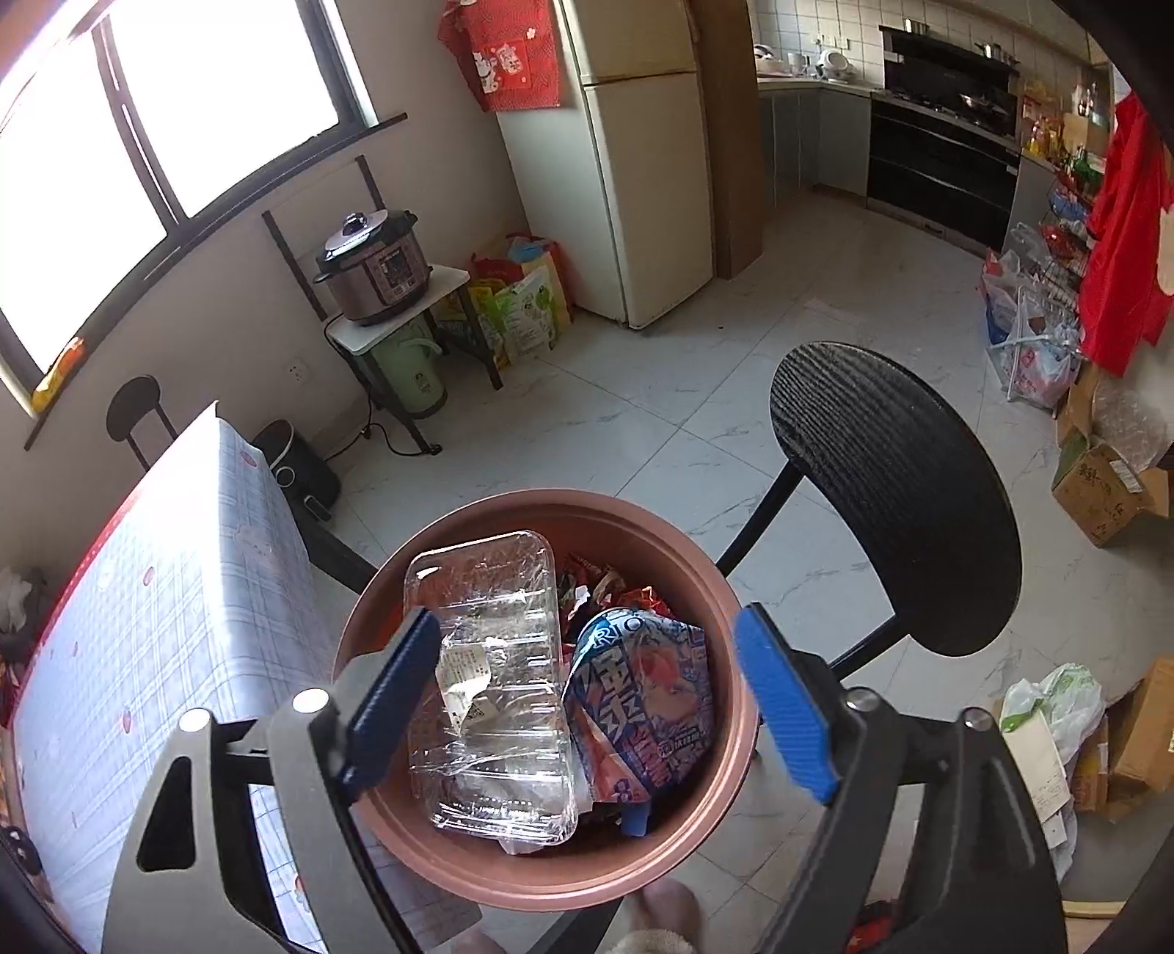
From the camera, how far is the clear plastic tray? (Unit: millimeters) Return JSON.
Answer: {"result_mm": 242}
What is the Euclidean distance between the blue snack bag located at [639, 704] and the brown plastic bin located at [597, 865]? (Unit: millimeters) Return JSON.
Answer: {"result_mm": 106}
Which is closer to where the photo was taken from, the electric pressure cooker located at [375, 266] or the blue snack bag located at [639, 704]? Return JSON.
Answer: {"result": "blue snack bag"}
